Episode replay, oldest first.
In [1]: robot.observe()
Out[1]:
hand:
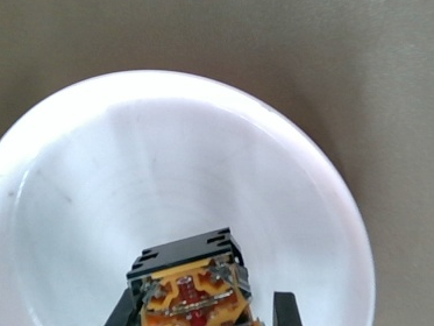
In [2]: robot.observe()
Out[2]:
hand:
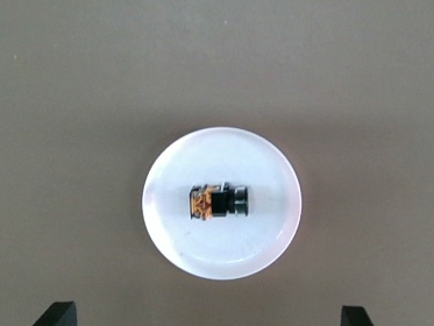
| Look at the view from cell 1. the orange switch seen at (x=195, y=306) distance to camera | 13.4 centimetres |
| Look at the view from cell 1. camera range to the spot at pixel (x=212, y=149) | 19.3 centimetres |
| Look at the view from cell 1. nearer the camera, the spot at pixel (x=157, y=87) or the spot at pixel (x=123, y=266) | The spot at pixel (x=157, y=87) |
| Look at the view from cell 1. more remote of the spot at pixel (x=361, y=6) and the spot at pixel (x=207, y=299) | The spot at pixel (x=361, y=6) |
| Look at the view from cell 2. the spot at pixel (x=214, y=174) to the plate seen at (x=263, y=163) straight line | 5.8 centimetres |
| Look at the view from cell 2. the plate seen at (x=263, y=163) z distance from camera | 52.3 centimetres |
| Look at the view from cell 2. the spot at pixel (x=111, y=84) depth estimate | 51.8 centimetres |
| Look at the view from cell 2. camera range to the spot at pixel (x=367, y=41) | 49.5 centimetres |
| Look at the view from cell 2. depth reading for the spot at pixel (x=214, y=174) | 52.9 centimetres |
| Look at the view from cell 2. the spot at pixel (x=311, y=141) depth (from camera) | 52.1 centimetres |
